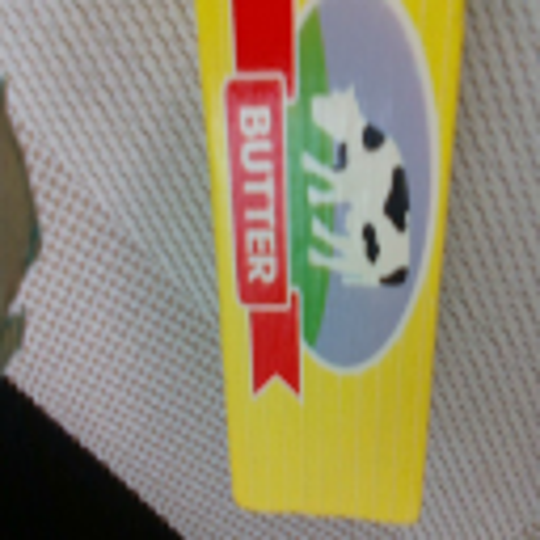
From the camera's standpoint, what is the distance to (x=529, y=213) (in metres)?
0.088

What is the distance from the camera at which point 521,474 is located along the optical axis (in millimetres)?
103

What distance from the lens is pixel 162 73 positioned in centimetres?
7.9

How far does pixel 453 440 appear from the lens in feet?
0.329

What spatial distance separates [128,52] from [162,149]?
1.2 centimetres

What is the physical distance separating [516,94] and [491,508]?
62 mm

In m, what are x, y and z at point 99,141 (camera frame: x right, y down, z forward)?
(-0.027, -0.016, 0.082)

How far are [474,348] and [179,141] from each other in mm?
60

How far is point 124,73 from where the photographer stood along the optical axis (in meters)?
0.079

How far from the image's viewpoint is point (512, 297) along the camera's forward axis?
0.092 metres

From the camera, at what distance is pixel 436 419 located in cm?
9.9

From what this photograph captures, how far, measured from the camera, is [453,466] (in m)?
0.102

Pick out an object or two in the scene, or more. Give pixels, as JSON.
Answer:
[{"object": "packet", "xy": [339, 234]}]

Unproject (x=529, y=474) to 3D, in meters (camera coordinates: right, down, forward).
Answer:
(0.052, 0.030, 0.103)
